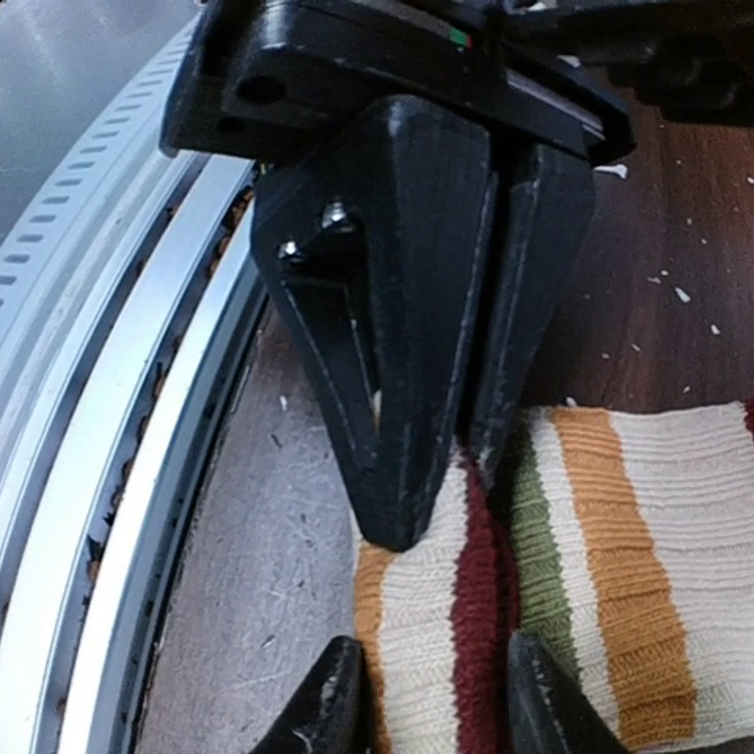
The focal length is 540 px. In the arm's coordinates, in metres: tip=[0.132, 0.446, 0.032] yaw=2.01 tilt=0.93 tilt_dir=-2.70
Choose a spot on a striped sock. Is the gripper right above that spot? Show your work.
Striped sock: pixel (437, 605)
Going straight down, the gripper lands at: (437, 660)
Gap right in the picture: about 0.000 m
Gap up in the picture: about 0.010 m
Picture right, in the arm's axes = (cos(yaw), sin(yaw)) = (cos(2.01), sin(2.01)) = (-0.425, 0.905)
Picture up, in the arm's axes = (-sin(yaw), cos(yaw)) = (-0.905, -0.425)
Move = gap right * picture right + gap up * picture up = 0.000 * (-0.425, 0.905) + 0.010 * (-0.905, -0.425) = (-0.009, -0.004) m
Target = tip + move = (0.132, 0.446) + (-0.009, -0.004) = (0.123, 0.442) m
Length of the move = sqrt((-0.009)^2 + (-0.004)^2) = 0.010 m
Lined up (within 0.02 m)? 0.010 < 0.02, so yes
